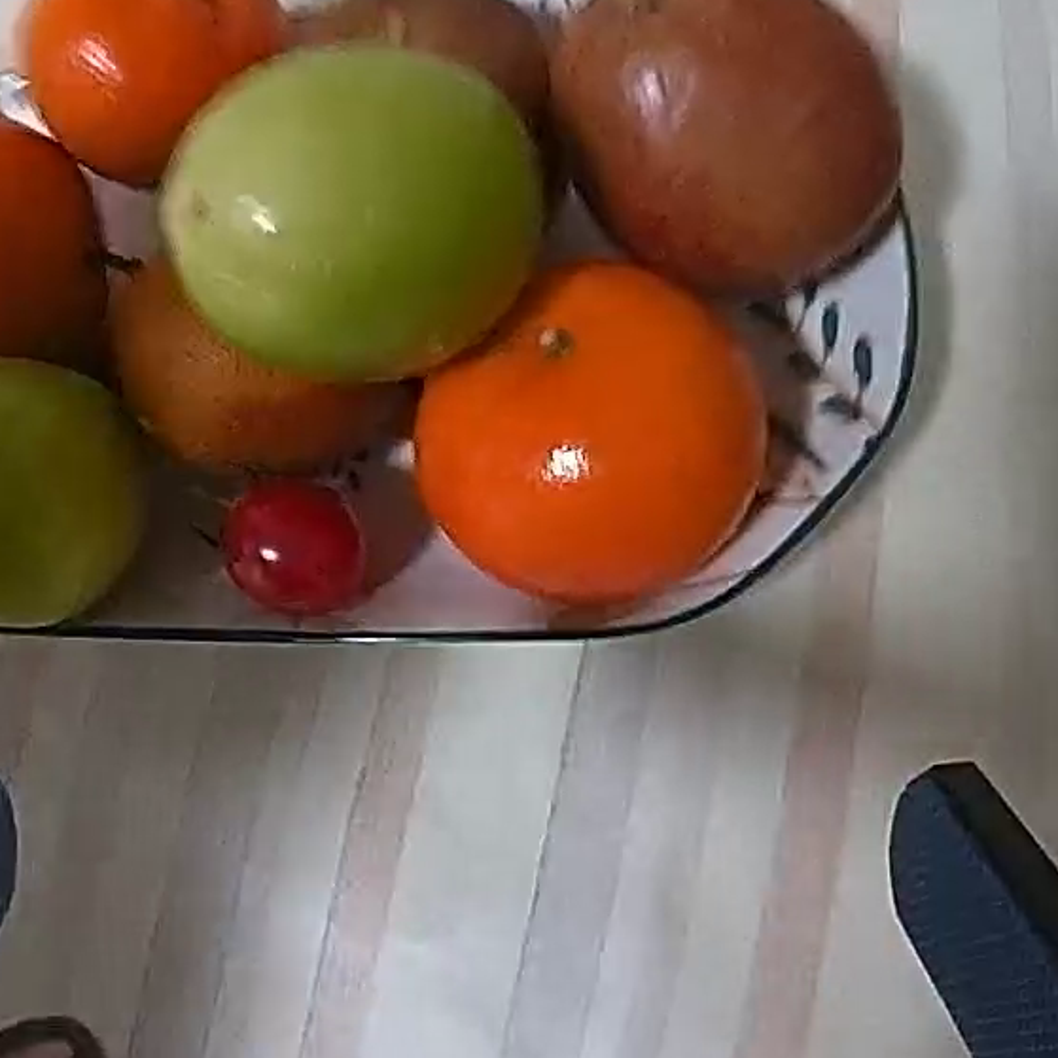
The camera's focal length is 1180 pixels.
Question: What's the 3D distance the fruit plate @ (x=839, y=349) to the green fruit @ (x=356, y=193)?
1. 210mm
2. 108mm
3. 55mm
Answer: 2.

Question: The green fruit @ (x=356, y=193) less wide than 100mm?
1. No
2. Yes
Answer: 2.

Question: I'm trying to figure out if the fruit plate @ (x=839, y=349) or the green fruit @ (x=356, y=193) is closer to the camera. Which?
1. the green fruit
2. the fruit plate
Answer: 1.

